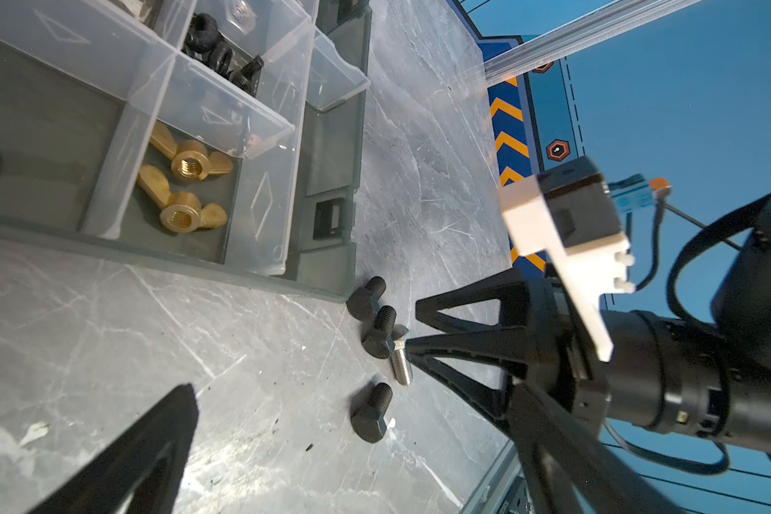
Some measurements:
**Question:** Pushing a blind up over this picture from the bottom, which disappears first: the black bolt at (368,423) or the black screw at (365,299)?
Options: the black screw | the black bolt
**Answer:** the black bolt

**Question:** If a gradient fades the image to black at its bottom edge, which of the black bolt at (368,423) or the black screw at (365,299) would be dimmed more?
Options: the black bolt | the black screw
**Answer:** the black bolt

